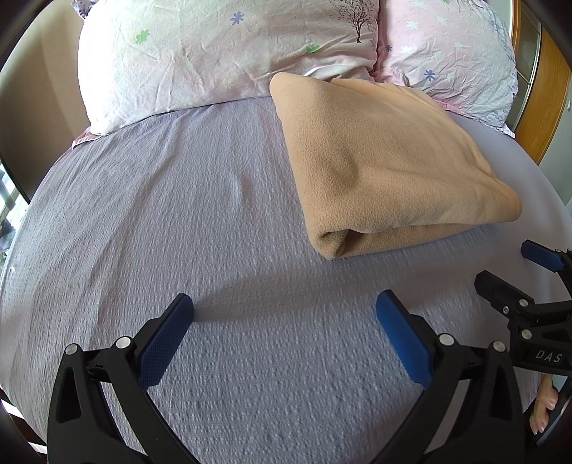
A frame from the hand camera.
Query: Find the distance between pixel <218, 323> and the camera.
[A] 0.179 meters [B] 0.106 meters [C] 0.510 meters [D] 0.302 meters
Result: [B] 0.106 meters
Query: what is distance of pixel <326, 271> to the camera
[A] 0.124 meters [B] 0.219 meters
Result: [A] 0.124 meters
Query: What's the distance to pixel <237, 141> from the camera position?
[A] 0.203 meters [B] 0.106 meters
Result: [A] 0.203 meters
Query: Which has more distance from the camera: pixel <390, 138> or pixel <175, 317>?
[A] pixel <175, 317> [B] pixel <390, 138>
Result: [B] pixel <390, 138>
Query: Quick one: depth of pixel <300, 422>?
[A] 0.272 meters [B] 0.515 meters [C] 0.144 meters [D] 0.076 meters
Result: [D] 0.076 meters
